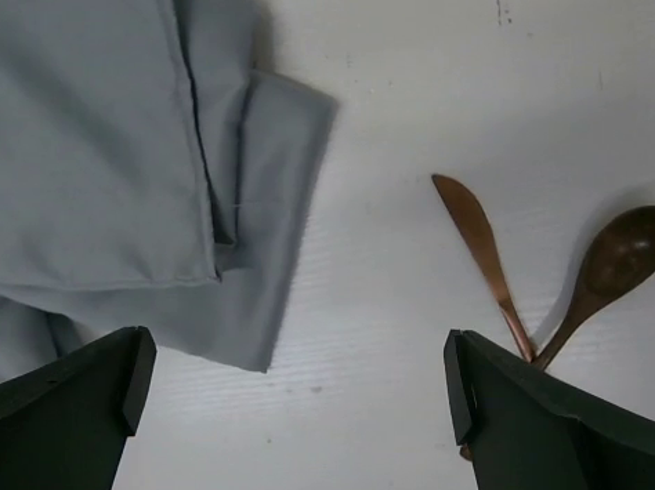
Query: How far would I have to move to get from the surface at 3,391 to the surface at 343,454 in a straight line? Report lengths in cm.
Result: 24.8 cm
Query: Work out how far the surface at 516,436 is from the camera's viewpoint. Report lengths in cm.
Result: Its depth is about 10.2 cm.
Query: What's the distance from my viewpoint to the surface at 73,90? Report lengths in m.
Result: Its depth is about 0.250 m.
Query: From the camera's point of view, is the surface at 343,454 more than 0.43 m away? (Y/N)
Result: N.
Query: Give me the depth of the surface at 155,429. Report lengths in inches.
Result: Depth: 12.8 in.
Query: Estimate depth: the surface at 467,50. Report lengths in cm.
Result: It's 25.2 cm away.
